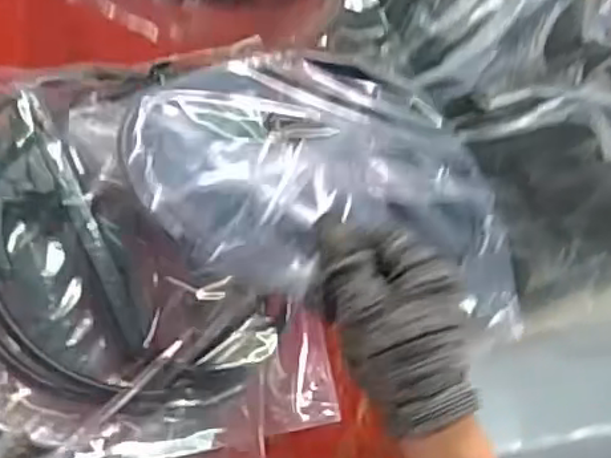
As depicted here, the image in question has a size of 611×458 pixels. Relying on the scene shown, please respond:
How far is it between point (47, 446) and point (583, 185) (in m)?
0.409

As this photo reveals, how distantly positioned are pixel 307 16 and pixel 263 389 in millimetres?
278

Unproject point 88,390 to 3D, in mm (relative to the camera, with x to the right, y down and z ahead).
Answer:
(-138, 104, 489)

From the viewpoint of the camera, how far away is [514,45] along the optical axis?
0.567 meters

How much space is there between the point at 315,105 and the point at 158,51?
0.442ft

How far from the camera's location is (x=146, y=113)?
510mm

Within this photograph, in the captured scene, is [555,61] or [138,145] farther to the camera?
[555,61]

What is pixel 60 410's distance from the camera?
0.492 m

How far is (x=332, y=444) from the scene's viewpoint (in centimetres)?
56.7

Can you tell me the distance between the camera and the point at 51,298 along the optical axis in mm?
521

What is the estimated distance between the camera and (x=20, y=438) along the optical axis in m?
0.469

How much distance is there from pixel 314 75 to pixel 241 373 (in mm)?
219

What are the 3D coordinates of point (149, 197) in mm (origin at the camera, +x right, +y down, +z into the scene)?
(-89, -17, 450)

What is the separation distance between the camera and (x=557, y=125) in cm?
55.3

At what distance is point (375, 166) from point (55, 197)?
211 millimetres

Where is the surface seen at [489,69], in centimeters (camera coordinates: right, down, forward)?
(13.2, -11.2, 55.9)

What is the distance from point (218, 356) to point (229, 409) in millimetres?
37

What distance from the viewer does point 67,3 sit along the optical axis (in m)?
0.588

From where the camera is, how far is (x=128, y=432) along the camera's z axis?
484 mm
